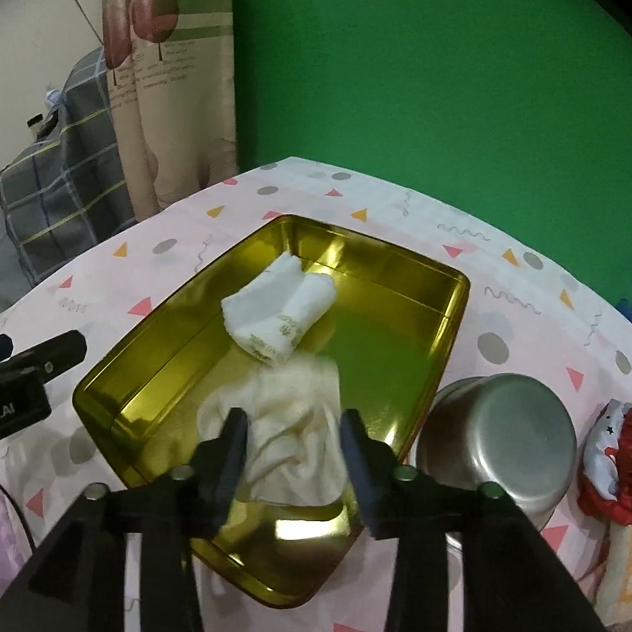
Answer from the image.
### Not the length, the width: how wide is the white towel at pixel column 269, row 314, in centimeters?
7.2

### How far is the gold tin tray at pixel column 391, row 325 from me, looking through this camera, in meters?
0.224

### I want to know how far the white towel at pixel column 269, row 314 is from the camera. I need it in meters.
0.207

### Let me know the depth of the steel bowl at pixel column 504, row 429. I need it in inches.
4.9

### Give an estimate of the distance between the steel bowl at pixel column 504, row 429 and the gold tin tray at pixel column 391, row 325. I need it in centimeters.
12.1

